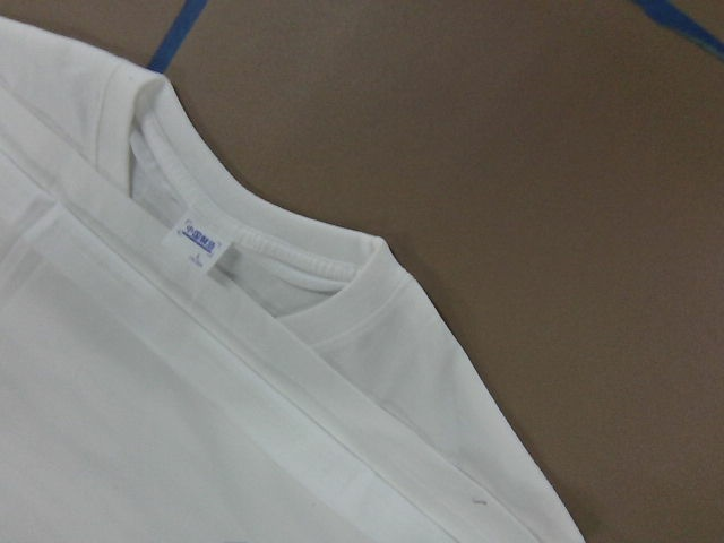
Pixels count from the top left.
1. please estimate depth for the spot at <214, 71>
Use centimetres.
27.8 cm
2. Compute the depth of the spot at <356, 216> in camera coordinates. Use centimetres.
27.6 cm
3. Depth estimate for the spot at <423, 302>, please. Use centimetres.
27.3 cm
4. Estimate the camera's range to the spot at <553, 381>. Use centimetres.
26.8 cm
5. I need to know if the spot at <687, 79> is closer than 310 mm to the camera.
Yes
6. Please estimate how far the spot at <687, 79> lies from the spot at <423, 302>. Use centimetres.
16.0 cm
